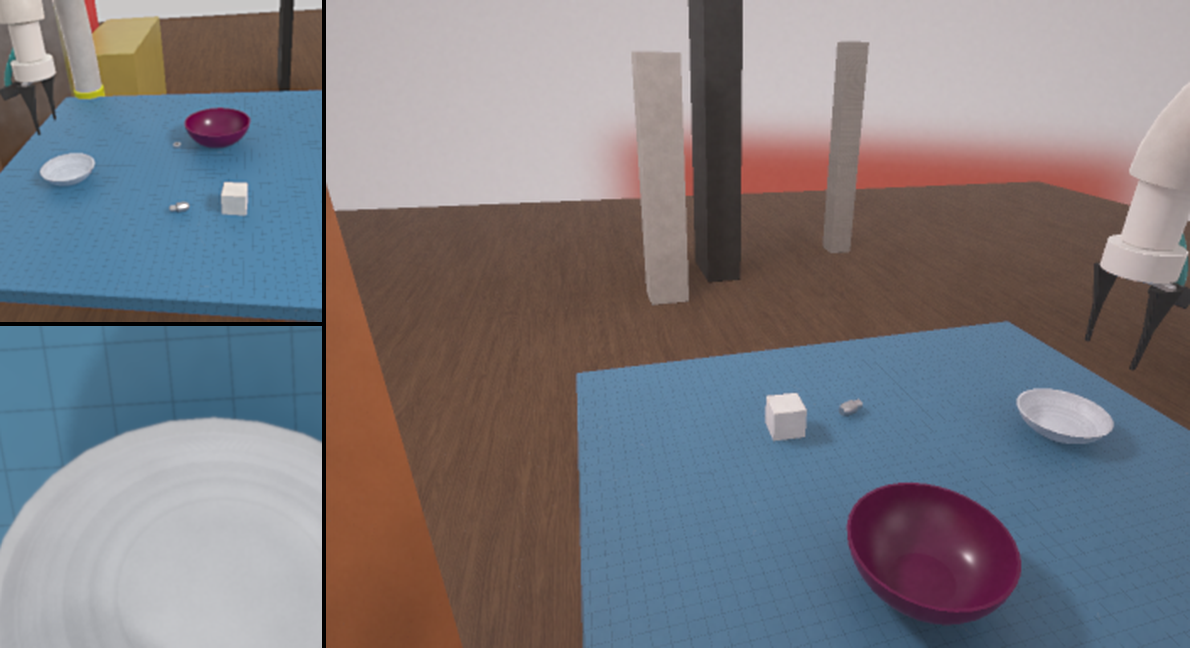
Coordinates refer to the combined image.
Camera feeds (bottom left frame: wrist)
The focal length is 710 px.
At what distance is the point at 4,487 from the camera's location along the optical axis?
198 mm

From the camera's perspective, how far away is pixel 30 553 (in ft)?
0.576

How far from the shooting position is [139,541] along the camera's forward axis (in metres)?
0.192

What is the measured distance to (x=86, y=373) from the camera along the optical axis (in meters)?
0.185

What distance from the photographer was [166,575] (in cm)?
19.4

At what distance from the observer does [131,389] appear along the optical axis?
0.605 feet

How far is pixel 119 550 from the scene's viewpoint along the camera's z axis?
0.631ft

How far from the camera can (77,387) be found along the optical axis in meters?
0.187

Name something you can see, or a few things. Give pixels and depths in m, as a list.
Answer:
- bowl [220,627]: 0.196 m
